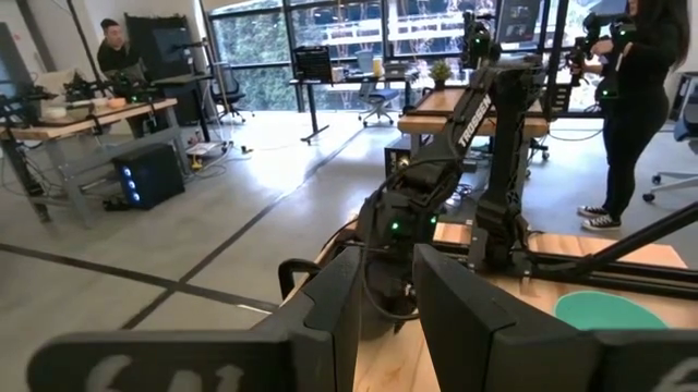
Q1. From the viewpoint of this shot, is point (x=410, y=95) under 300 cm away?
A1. no

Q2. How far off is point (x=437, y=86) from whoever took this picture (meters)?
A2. 3.177 m

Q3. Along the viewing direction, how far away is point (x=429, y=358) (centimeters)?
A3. 57.7 cm

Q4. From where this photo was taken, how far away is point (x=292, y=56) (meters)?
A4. 5.123 m

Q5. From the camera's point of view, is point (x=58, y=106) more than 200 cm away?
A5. yes

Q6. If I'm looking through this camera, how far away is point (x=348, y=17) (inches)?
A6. 193.2 in

